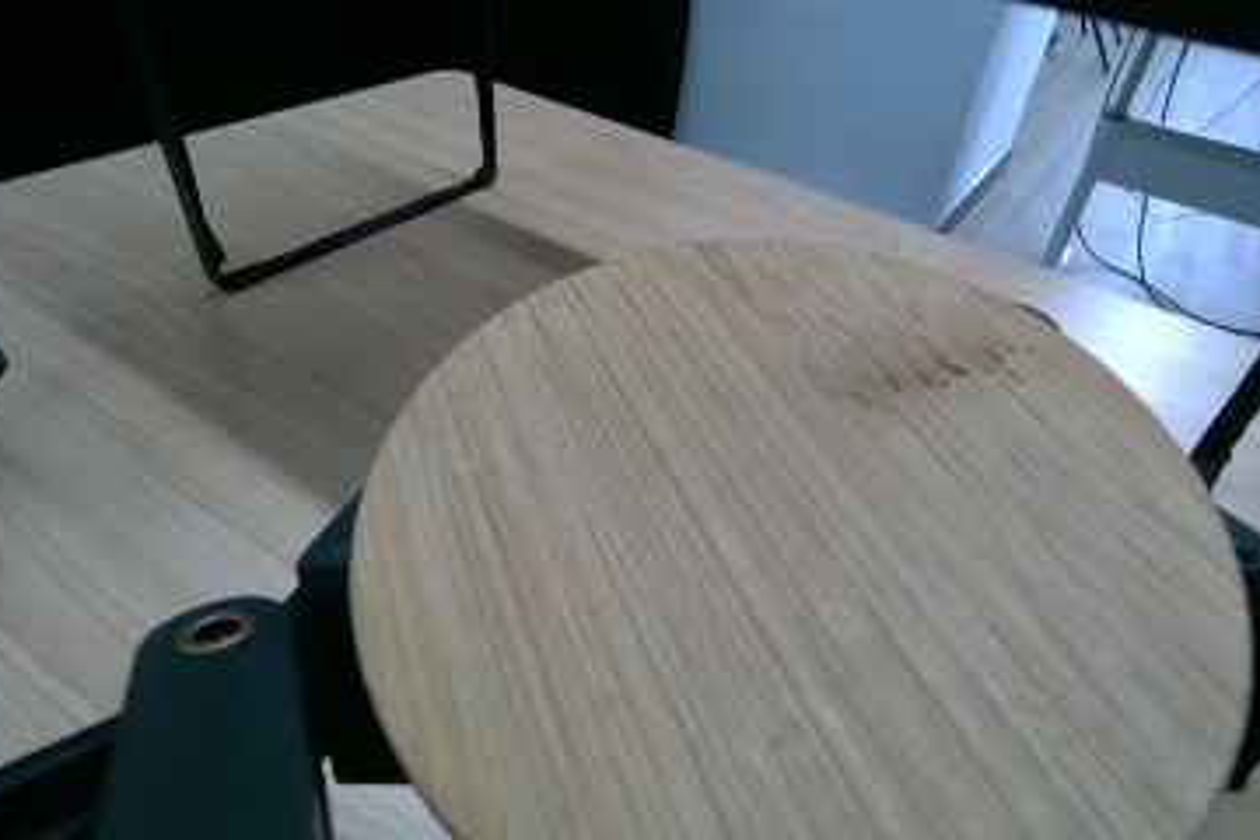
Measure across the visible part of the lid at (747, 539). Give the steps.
Actual size ≈ 8.0 cm
Endpoints: (355, 539), (1226, 539)
Size in pixels = 1226 − 355 = 871 px
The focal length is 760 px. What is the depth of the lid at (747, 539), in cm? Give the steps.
Depth = focal length × actual size ÷ size in pixels = 760 × 8.0 ÷ 871 = 7.0 cm
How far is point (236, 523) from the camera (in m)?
0.280
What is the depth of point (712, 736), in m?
0.057
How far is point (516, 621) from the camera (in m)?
0.064
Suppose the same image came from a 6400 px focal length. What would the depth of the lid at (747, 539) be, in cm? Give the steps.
Depth = focal length × actual size ÷ size in pixels = 6400 × 8.0 ÷ 871 = 58.8 cm
